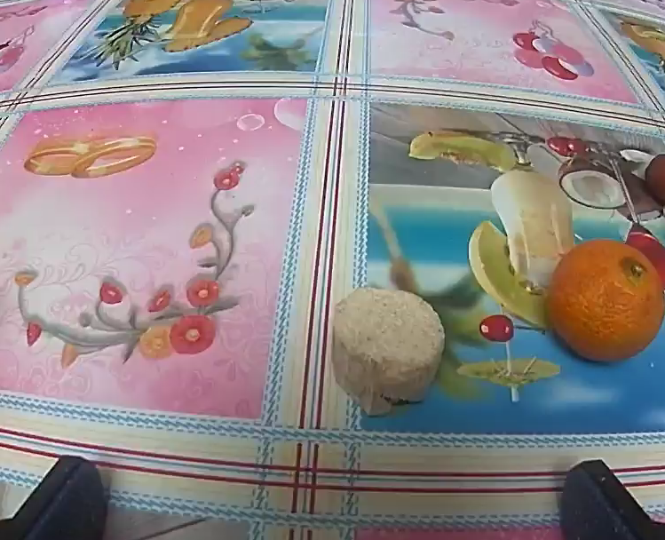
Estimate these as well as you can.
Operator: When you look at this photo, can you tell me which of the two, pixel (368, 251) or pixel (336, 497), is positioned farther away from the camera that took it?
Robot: pixel (368, 251)
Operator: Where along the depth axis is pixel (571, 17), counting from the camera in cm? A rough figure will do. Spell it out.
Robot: twenty-seven centimetres
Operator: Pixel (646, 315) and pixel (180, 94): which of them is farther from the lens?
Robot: pixel (180, 94)
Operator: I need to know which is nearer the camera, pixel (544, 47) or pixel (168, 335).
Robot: pixel (168, 335)
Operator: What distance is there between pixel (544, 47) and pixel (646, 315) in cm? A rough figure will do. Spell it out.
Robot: eighteen centimetres
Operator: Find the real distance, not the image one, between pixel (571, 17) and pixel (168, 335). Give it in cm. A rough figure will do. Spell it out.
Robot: twenty-eight centimetres
